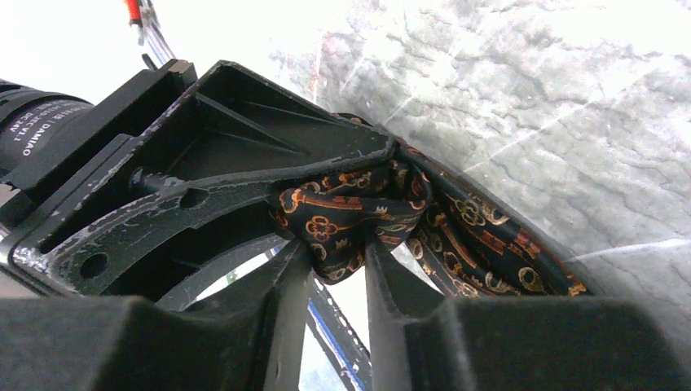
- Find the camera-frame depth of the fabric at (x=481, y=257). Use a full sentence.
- Along the camera's viewing axis, the fabric at (x=481, y=257) is 13 centimetres out.
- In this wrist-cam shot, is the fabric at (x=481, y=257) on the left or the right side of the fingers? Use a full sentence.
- In this image, the fabric at (x=481, y=257) sits on the gripper's right.
